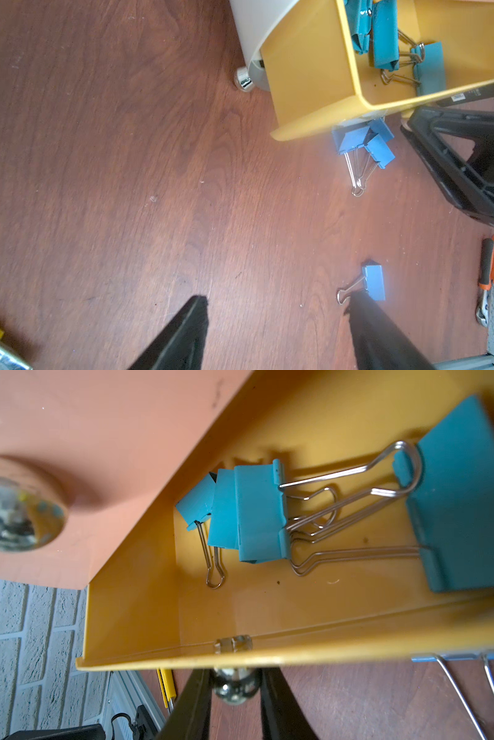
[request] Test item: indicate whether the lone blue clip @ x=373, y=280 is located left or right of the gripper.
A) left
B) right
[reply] B)
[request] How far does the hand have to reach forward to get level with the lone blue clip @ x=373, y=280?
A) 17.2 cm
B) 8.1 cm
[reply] A)
